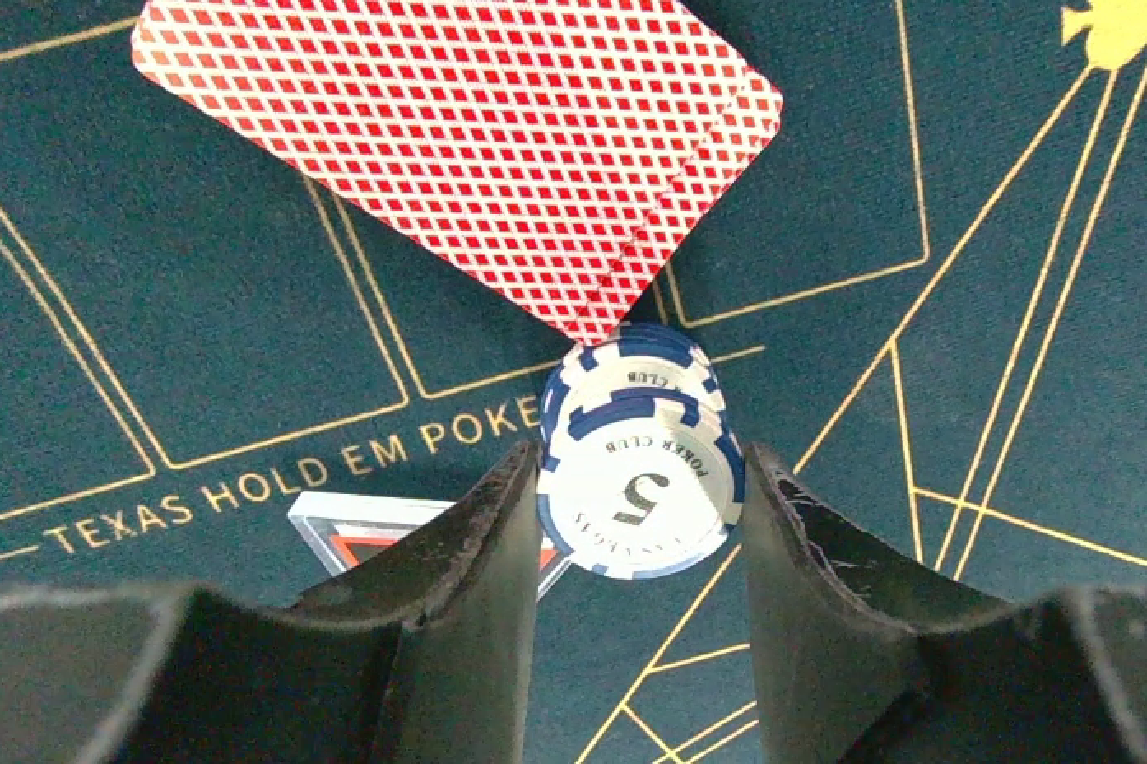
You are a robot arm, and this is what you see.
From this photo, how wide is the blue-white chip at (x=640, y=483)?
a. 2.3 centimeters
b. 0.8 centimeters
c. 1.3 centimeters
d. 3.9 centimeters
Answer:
d. 3.9 centimeters
